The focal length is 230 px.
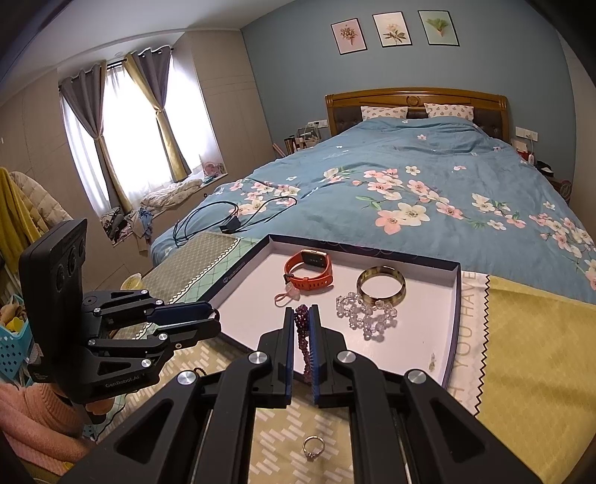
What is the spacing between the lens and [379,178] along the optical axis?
0.673 metres

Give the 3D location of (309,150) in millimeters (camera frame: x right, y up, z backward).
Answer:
(70, 712, -1407)

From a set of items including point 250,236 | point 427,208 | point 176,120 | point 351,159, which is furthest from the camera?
point 176,120

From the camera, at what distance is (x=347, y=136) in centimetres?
154.0

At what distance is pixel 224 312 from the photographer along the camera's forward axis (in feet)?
0.981

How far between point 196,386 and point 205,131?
2.712m

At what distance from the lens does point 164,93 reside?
1.689 metres

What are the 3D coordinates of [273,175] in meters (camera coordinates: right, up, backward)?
(-0.136, 0.440, -1.158)

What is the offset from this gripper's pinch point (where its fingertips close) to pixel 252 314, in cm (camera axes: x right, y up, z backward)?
(-6.1, -3.6, -15.7)

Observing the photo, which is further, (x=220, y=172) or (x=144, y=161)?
(x=220, y=172)

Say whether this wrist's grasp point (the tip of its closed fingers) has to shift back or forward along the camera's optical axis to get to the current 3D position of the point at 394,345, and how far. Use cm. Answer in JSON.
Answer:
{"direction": "forward", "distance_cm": 7.6}

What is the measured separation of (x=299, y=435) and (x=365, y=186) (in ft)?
2.048

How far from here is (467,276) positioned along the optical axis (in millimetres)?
236

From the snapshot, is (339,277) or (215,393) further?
(339,277)

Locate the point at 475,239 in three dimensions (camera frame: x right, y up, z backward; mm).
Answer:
(386, 40, -393)

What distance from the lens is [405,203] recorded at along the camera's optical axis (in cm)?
54.4

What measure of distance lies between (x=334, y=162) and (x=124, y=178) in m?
2.132

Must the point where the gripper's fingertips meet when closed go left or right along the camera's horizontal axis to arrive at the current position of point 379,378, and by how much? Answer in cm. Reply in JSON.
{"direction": "right", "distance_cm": 2.4}

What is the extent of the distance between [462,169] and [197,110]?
252.1cm

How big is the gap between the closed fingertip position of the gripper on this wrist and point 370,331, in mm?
128

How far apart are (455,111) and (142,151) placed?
9.683ft

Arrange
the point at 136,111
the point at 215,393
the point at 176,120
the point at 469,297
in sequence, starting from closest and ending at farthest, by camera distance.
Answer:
the point at 215,393
the point at 469,297
the point at 136,111
the point at 176,120

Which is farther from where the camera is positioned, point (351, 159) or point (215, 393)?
point (351, 159)

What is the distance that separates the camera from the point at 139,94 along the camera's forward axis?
1.510m

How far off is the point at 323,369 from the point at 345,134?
1.853m

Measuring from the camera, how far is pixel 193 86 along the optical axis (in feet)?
5.822

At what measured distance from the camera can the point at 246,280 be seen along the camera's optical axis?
346mm
